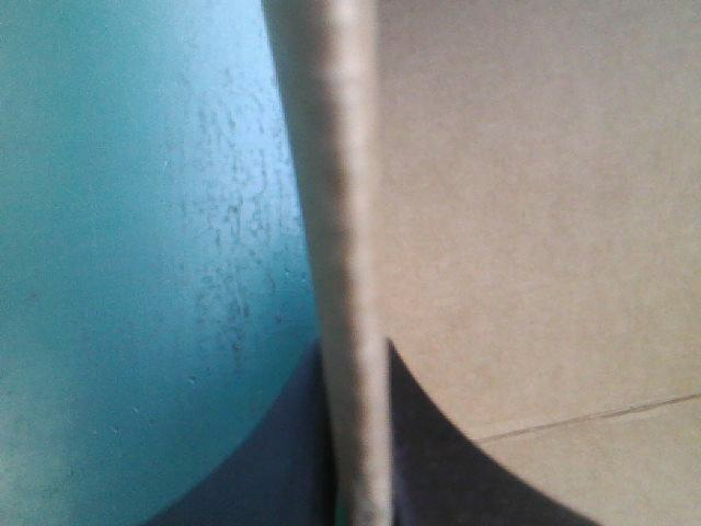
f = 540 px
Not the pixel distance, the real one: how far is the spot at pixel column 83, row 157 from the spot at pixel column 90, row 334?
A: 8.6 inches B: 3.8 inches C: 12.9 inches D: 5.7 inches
B
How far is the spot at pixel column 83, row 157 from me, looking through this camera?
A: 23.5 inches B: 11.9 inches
B
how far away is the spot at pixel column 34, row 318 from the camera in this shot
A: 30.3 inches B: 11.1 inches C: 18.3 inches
B
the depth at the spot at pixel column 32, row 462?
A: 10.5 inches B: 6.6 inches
A
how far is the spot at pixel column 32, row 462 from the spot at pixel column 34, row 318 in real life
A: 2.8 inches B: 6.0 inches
A
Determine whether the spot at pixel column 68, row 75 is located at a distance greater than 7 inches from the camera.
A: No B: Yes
B
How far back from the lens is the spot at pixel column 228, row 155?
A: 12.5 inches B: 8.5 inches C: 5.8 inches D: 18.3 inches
A
